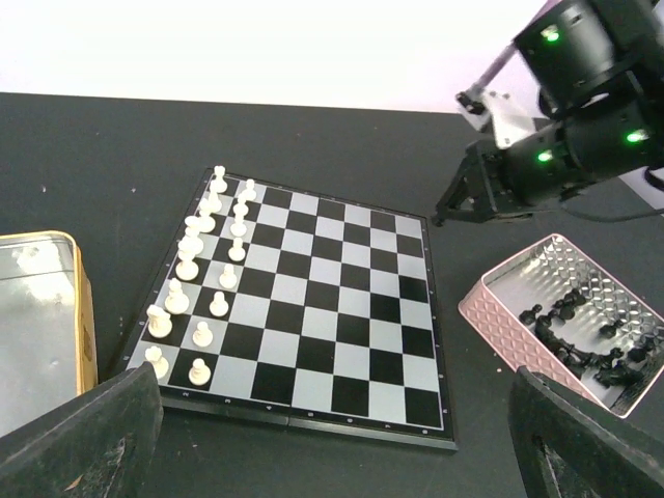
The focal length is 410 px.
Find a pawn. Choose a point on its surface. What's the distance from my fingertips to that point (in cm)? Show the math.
Where the fingertips would meet: pixel (336, 392), depth: about 9.6 cm
Pawn: pixel (199, 374), depth: about 30.8 cm
Ahead = object depth - fingertip depth = 30.8 - 9.6 = 21.2 cm
Right of the fingertips: about -10.3 cm
Down from the fingertips: about 6.0 cm
Total distance = sqrt(ahead^2 + right^2 + down^2) = sqrt(21.2^2 + (-10.3)^2 + 6.0^2) = 24.3 cm
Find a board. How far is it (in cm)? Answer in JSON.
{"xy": [326, 344], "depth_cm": 36.0}
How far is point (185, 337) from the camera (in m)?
0.333
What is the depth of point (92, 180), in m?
0.446
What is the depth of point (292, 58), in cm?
62.0
